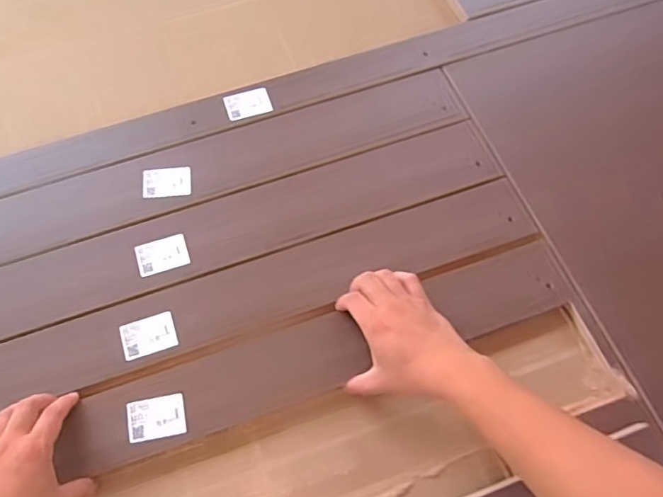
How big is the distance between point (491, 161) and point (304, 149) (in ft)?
0.812

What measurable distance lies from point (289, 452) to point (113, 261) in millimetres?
299

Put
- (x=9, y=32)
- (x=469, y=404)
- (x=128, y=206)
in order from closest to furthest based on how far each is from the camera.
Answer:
(x=469, y=404) → (x=128, y=206) → (x=9, y=32)

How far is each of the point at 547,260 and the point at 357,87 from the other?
0.339 meters

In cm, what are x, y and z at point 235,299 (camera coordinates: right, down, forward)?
(-12.2, 6.2, 61.7)

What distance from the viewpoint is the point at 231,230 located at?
61.7 cm

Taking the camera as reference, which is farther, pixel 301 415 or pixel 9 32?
pixel 9 32

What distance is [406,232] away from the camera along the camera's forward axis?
2.196ft

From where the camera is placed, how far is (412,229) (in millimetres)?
670

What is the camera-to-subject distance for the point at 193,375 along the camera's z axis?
0.569 meters

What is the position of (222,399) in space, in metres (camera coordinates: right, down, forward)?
(-0.125, 0.170, 0.565)

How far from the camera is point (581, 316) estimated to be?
25.17 inches

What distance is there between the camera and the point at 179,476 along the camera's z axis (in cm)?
53.1

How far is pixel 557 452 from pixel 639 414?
0.240m

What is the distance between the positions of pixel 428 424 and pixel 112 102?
590 millimetres

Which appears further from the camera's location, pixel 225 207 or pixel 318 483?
pixel 225 207

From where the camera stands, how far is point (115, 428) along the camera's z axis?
52.2 cm

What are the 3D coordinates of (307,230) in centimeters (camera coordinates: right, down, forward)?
(-3.4, -2.4, 64.5)

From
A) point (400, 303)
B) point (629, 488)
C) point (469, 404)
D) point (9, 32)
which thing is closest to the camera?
point (629, 488)

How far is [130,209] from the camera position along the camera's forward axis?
0.614 metres

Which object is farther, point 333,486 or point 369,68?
point 369,68

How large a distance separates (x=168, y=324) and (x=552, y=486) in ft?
1.295

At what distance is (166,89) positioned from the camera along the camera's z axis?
2.289 ft
